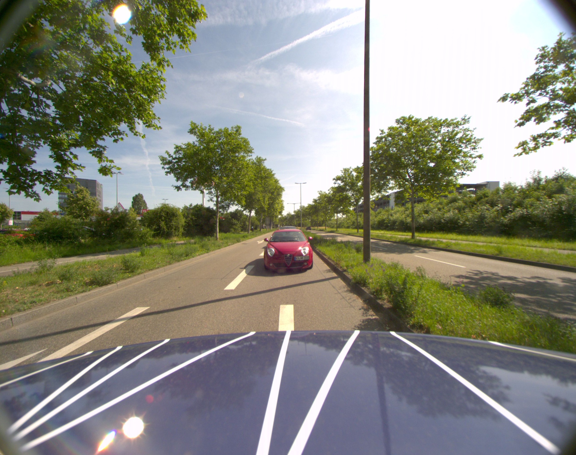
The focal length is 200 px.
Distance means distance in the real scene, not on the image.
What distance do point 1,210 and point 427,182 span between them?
5618cm

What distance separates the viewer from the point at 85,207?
20.7 m

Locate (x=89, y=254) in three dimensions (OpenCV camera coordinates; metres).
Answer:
(-12.52, 1.56, 12.69)

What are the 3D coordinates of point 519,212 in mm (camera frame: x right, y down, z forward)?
(21769, -1580, 19095)

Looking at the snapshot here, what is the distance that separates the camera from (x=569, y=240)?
15.2 meters

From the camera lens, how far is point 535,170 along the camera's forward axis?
24330mm

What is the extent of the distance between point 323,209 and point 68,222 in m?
58.2

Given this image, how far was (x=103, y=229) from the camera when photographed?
15369 mm

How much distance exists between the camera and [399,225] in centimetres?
3975

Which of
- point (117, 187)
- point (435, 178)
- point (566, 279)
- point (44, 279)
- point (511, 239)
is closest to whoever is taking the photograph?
point (44, 279)

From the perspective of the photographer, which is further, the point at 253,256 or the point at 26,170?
the point at 253,256

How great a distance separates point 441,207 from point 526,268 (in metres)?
32.5

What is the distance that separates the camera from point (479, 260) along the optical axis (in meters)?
9.79

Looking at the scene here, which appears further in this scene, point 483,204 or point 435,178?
point 483,204

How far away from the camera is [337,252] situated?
32.3 ft

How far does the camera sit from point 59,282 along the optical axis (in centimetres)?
545

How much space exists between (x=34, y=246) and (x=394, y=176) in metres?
27.4

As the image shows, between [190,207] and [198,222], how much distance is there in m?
4.49

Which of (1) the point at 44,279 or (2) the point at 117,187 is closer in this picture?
(1) the point at 44,279

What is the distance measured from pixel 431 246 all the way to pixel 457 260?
4.66 meters

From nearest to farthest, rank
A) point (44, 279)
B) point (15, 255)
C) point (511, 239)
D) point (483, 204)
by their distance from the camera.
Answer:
1. point (44, 279)
2. point (15, 255)
3. point (511, 239)
4. point (483, 204)

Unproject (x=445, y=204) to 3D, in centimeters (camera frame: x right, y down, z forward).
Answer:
(2868, -454, 3717)

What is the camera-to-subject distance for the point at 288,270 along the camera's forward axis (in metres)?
6.54
